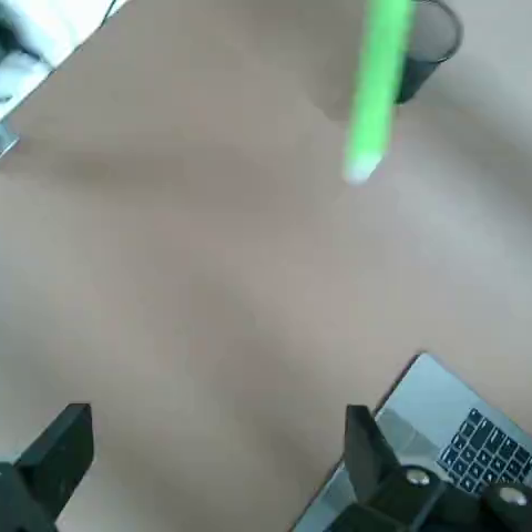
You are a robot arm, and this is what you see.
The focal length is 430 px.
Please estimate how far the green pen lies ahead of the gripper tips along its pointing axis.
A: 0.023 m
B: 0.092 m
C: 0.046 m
B
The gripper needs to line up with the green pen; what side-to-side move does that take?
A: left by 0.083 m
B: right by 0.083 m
B
